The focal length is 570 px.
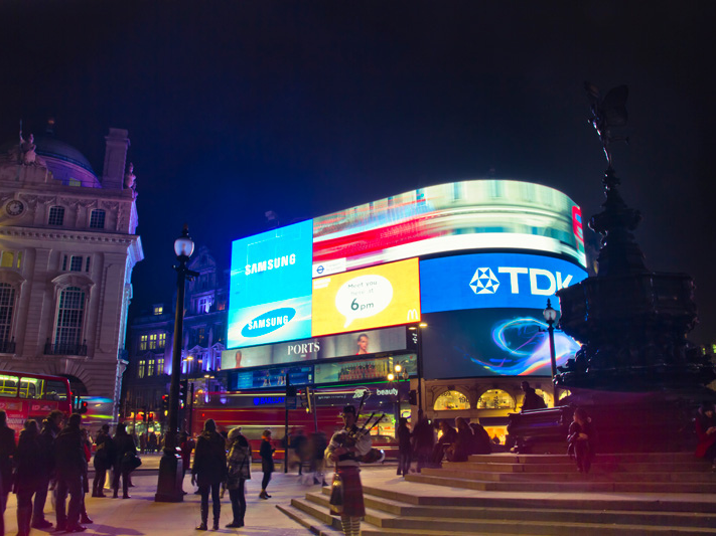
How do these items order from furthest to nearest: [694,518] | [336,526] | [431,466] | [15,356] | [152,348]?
1. [152,348]
2. [15,356]
3. [431,466]
4. [336,526]
5. [694,518]

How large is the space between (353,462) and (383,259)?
128ft

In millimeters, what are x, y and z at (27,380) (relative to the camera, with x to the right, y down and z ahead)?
(-13793, 4714, 24171)

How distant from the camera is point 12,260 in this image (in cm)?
4678

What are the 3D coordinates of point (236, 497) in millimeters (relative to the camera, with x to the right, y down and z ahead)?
(-2175, 4104, 10288)

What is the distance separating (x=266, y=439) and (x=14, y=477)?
881cm

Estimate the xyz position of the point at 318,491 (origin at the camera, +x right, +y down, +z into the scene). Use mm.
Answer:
(-986, 5633, 14475)

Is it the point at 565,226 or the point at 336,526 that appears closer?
the point at 336,526

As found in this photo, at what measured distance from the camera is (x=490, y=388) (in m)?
40.8

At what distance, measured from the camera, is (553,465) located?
9.67 meters

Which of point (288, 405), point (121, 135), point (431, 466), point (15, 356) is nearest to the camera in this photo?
point (431, 466)

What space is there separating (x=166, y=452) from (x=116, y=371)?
3669 cm

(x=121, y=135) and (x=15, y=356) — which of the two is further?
(x=121, y=135)

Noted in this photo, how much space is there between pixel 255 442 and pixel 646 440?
84.6 feet

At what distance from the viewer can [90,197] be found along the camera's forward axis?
4937 centimetres

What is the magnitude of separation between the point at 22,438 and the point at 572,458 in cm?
871

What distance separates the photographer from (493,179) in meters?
44.9

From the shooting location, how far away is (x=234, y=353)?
52.9 metres

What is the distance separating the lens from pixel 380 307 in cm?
4464

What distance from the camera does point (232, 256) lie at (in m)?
55.3

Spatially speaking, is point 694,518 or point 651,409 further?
point 651,409

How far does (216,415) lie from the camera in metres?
33.2

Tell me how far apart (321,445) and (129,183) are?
4092 centimetres
